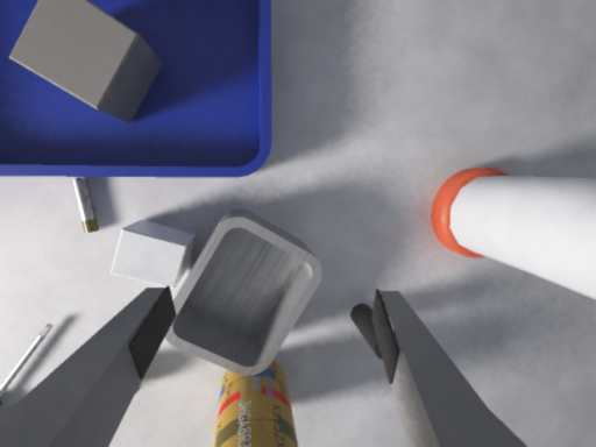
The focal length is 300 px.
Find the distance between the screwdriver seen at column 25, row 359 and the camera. 255 millimetres.
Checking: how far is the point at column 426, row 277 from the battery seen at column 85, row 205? 325 millimetres.
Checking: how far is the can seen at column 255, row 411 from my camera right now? 228 millimetres.
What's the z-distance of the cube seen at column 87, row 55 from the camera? 185 millimetres.
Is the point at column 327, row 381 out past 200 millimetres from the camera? Yes.
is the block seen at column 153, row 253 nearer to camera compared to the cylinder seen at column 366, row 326 Yes.
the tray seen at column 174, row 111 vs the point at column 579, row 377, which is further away The point at column 579, row 377.
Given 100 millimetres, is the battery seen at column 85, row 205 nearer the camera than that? No.
